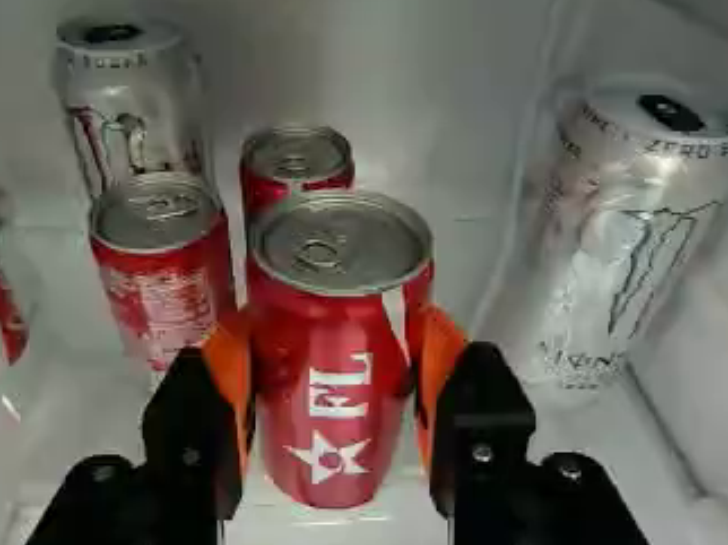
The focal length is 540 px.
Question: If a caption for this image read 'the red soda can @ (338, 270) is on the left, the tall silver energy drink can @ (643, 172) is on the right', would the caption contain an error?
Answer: no

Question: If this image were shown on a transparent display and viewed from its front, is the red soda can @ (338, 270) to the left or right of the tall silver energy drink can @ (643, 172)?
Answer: left

